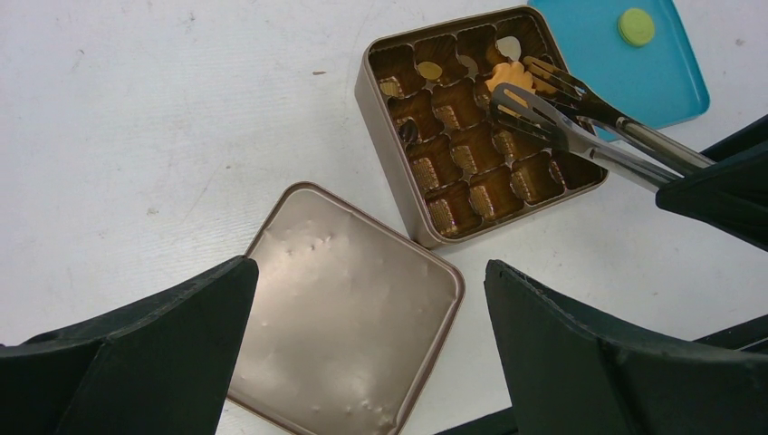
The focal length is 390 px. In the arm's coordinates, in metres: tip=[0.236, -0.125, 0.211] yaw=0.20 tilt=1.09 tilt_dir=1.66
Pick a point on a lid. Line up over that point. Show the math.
Lid: at (349, 309)
Where the gripper would land: (329, 284)
Error right in the picture ≈ 0.017 m
Error up in the picture ≈ -0.021 m
Picture right, in the arm's axes = (cos(yaw), sin(yaw)) = (cos(0.20), sin(0.20)) = (0.980, 0.199)
Picture up, in the arm's axes = (-sin(yaw), cos(yaw)) = (-0.199, 0.980)
Move = error right · picture right + error up · picture up = 0.017 · (0.980, 0.199) + (-0.021) · (-0.199, 0.980) = (0.021, -0.017) m
Target = tip + move = (0.236, -0.125) + (0.021, -0.017) = (0.257, -0.142) m
Distance to move = √(0.021² + (-0.017)²) = 0.027 m
Already lined up (within 0.02 m)? 0.027 ≥ 0.02, so no
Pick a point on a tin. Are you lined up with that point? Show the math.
Tin: at (520, 215)
Where the gripper would land: (329, 284)
Error right in the picture ≈ 0.154 m
Error up in the picture ≈ 0.060 m
Picture right, in the arm's axes = (cos(yaw), sin(yaw)) = (cos(0.20), sin(0.20)) = (0.980, 0.199)
Picture up, in the arm's axes = (-sin(yaw), cos(yaw)) = (-0.199, 0.980)
Move = error right · picture right + error up · picture up = 0.154 · (0.980, 0.199) + 0.060 · (-0.199, 0.980) = (0.139, 0.089) m
Target = tip + move = (0.236, -0.125) + (0.139, 0.089) = (0.375, -0.036) m
Distance to move = √(0.139² + 0.089²) = 0.165 m
Lined up (within 0.02 m)? 0.165 ≥ 0.02, so no
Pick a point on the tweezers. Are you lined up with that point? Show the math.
Tweezers: at (578, 141)
Where the gripper would land: (329, 284)
Error right in the picture ≈ 0.151 m
Error up in the picture ≈ 0.093 m
Picture right, in the arm's axes = (cos(yaw), sin(yaw)) = (cos(0.20), sin(0.20)) = (0.980, 0.199)
Picture up, in the arm's axes = (-sin(yaw), cos(yaw)) = (-0.199, 0.980)
Move = error right · picture right + error up · picture up = 0.151 · (0.980, 0.199) + 0.093 · (-0.199, 0.980) = (0.129, 0.121) m
Target = tip + move = (0.236, -0.125) + (0.129, 0.121) = (0.365, -0.004) m
Distance to move = √(0.129² + 0.121²) = 0.177 m
Lined up (within 0.02 m)? 0.177 ≥ 0.02, so no
